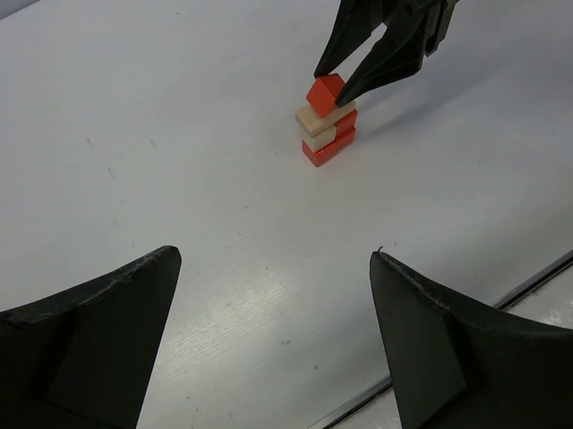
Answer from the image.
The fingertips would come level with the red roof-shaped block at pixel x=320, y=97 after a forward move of 22.2 cm.
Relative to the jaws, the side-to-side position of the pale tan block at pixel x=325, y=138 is 4.7 cm right.
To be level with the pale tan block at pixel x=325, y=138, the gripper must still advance 23.0 cm.
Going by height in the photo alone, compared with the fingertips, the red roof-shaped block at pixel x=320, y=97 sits higher.
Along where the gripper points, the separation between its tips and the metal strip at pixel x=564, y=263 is 12.6 cm.
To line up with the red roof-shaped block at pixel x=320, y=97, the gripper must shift right.
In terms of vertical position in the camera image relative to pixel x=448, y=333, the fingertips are further up.
